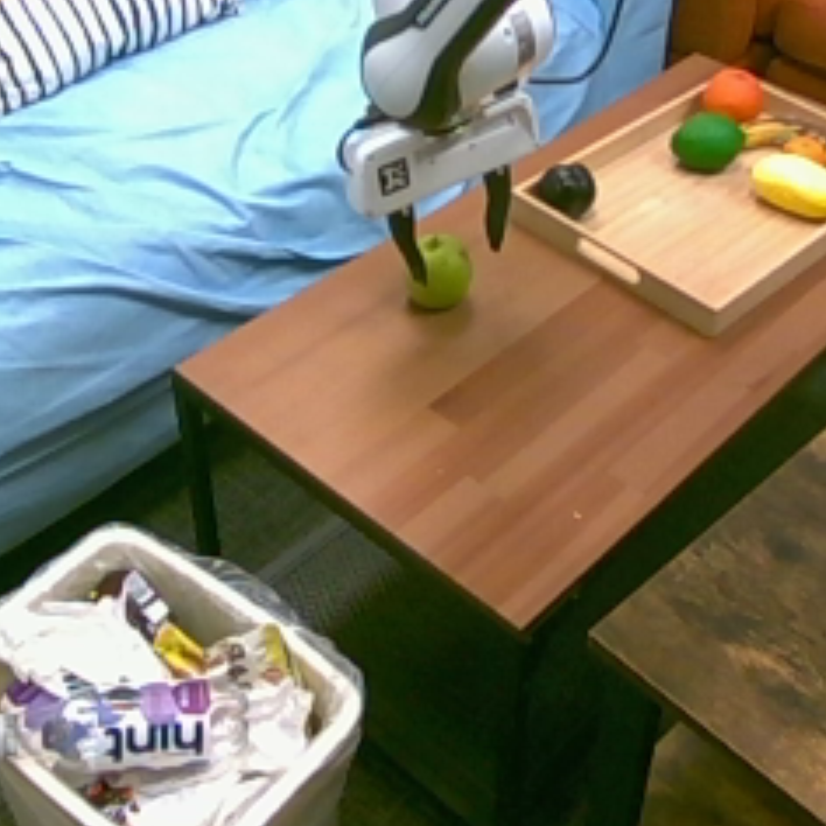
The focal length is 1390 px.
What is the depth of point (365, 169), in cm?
127.8
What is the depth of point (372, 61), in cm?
113.7
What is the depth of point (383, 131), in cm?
128.9
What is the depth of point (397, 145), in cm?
128.5
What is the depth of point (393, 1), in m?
1.221
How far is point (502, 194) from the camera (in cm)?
138.1
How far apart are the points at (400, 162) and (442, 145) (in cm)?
4.6
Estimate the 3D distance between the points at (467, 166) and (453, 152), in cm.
2.3
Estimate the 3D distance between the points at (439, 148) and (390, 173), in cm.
5.5
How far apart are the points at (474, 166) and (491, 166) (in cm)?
2.1
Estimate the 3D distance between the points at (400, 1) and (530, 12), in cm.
12.0
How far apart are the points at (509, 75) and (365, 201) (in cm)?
20.1
